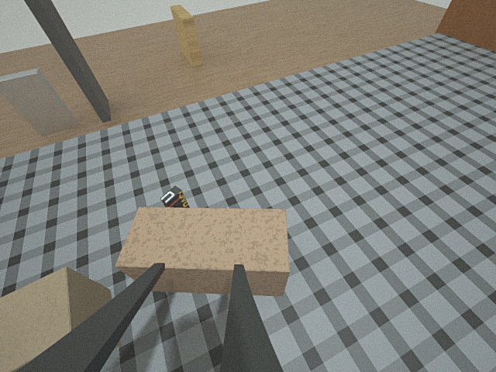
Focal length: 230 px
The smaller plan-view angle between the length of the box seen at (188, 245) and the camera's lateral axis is 3°.
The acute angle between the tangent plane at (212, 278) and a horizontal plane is 90°.
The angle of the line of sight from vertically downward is 39°.
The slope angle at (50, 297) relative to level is 0°.
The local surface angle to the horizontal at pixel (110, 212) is 0°.
